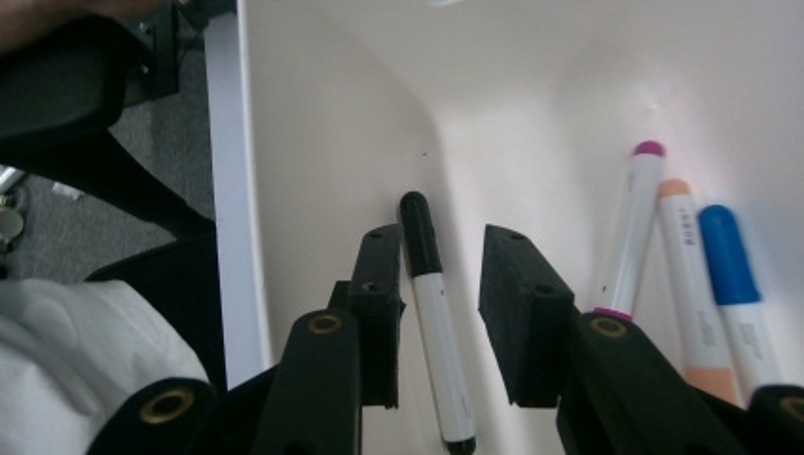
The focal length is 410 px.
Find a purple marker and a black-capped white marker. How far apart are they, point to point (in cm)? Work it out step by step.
Purple marker: at (634, 222), depth: about 19.6 cm
Black-capped white marker: at (435, 313), depth: about 20.3 cm
Offset across the image: about 10.5 cm
Depth offset = 20.3 - 19.6 = 0.7 cm
Straight-line distance = sqrt(offset across the image^2 + depth offset^2) = sqrt(10.5^2 + 0.7^2) = 10.5 cm
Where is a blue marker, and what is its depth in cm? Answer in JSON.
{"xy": [734, 275], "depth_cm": 18.2}
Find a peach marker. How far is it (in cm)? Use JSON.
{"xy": [691, 285], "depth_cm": 18.5}
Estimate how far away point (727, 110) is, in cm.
18.8
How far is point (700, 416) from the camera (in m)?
0.051
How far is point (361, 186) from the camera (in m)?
0.180
